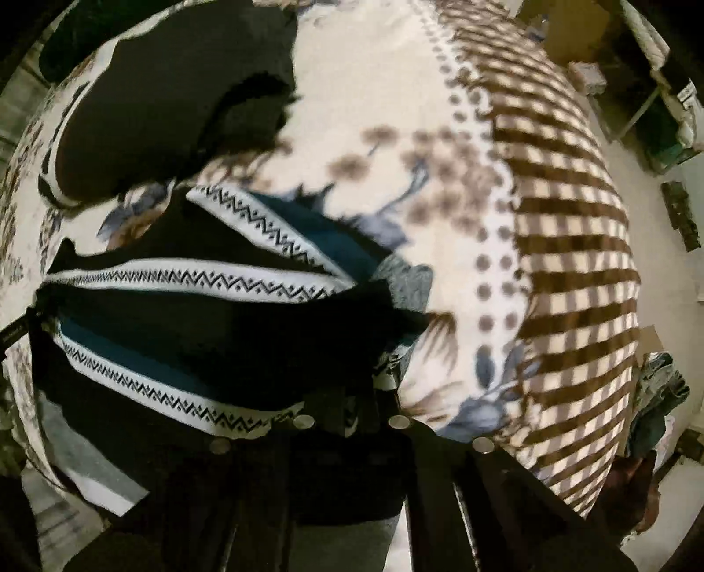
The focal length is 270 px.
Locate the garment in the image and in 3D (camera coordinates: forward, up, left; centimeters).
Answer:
[198,317], at (16.0, -1.2, 10.0)

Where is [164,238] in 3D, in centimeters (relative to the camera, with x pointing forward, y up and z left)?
(16.4, 4.5, 13.7)

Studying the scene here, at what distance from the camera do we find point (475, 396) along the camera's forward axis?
164 millimetres

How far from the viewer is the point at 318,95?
0.180m

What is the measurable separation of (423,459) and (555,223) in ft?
0.650

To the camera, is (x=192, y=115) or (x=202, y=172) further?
(x=202, y=172)

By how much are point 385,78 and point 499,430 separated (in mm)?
300

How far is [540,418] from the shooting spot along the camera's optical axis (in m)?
0.158

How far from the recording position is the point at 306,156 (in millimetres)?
176

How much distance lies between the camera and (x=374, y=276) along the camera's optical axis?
0.141 meters

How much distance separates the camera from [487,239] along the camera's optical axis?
0.164 metres

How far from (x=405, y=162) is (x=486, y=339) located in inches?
5.25

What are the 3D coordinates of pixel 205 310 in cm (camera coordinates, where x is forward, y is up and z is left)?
(16.0, -0.7, 9.4)

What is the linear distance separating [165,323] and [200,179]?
4.61 inches

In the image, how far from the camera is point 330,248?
15.5cm

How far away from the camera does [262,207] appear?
160 millimetres
